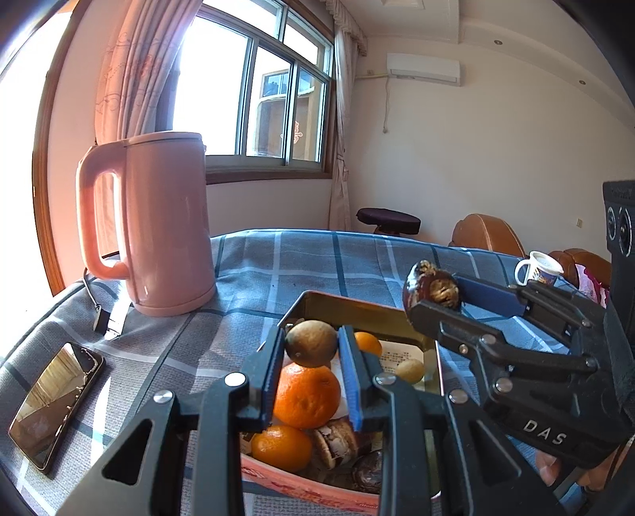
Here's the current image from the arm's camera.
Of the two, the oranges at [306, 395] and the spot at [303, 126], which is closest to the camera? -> oranges at [306, 395]
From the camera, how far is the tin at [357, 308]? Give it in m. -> 0.27
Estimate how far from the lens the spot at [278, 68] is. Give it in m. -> 1.32
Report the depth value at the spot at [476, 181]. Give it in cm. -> 190
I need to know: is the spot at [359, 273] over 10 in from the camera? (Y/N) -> Y
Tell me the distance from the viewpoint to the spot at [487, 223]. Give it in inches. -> 48
